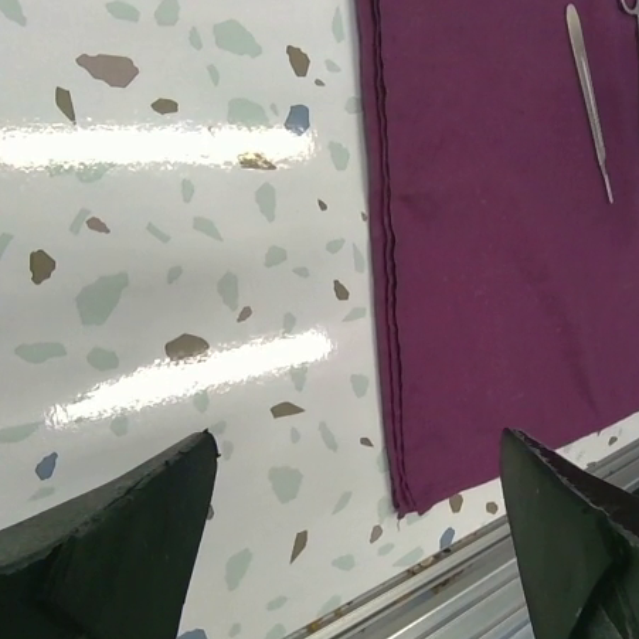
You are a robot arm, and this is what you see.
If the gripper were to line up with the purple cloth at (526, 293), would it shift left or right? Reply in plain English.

To grasp the purple cloth at (526, 293), the jaws have to slide right.

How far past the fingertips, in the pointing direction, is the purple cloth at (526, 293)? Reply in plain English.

For the fingertips to be even with the purple cloth at (526, 293), the arm must advance 18.6 centimeters.

